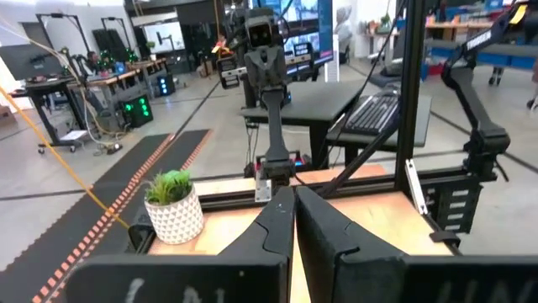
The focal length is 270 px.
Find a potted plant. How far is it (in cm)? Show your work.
Pixel: (171, 201)
Edge pixels: (161, 173), (186, 240)
Span in the image = sqrt((186 - 161)^2 + (240 - 173)^2) = 72 px
True span ≈ 18.7 cm
Distance = focal length * true span / span in the image = 270 * 18.7 / 72 = 70.1 cm
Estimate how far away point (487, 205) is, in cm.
195.4
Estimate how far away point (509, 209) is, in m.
1.900
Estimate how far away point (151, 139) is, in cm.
401.0
